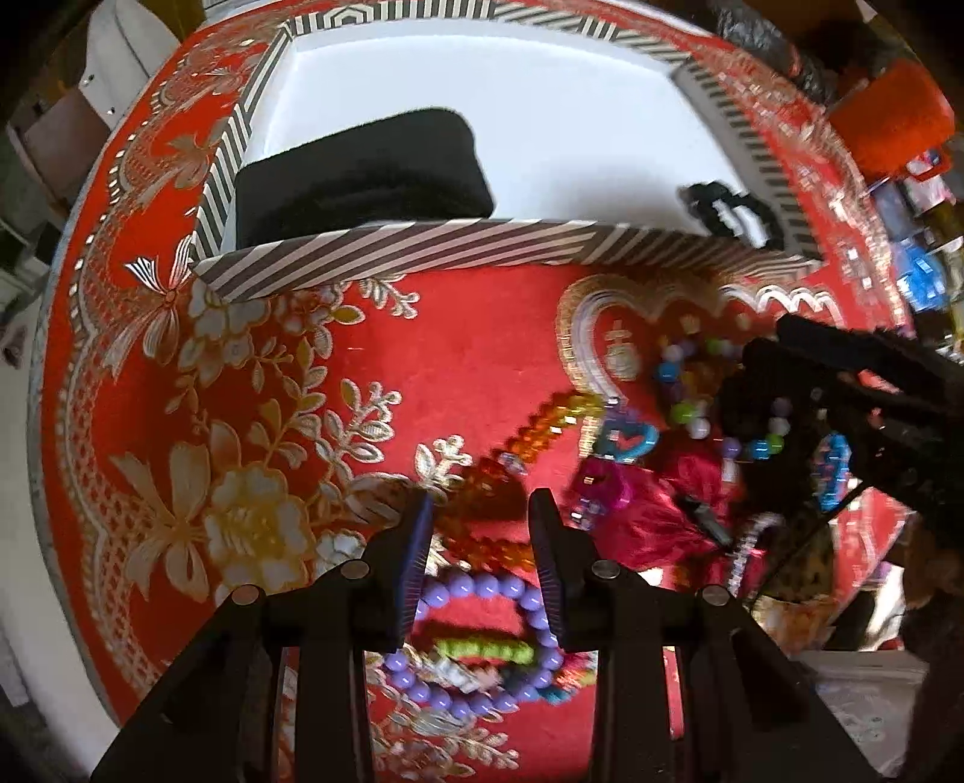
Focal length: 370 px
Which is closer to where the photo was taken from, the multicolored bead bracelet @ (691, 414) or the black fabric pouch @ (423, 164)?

The black fabric pouch.

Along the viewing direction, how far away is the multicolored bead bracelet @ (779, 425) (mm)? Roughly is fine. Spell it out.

One hundred thirty-two millimetres.

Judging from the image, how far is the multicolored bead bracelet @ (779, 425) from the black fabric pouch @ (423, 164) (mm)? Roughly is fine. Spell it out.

One hundred eighty-nine millimetres.

